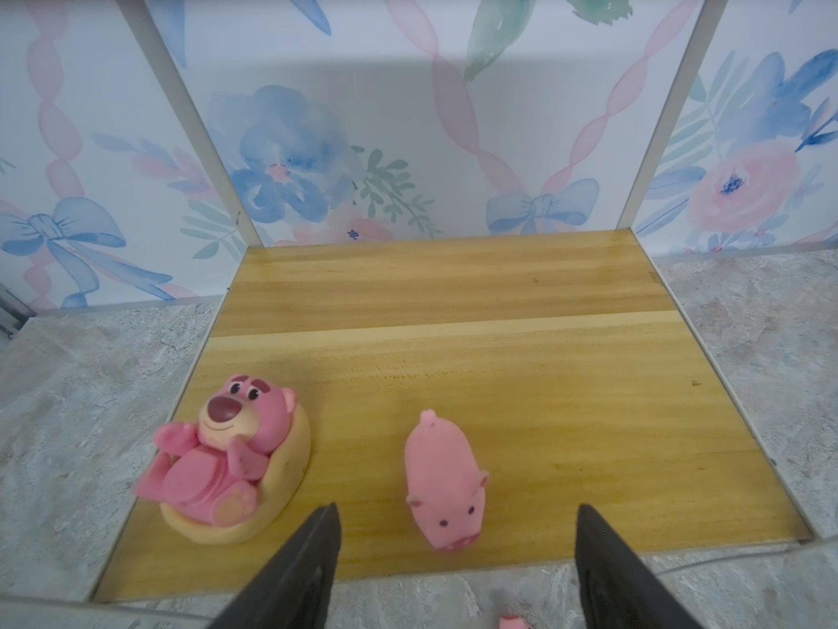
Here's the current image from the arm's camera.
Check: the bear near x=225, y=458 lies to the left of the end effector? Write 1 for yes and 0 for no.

1

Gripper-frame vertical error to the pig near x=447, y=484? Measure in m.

The up/down move of the end effector in its own frame that lines it up with the pig near x=447, y=484 is 0.027m down.

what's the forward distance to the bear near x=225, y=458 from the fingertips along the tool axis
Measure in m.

The along-axis distance from the fingertips to the bear near x=225, y=458 works out to 0.036m.

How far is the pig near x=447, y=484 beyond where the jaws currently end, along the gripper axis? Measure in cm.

The remaining forward travel before the fingers are even with the pig near x=447, y=484 is 3.2cm.

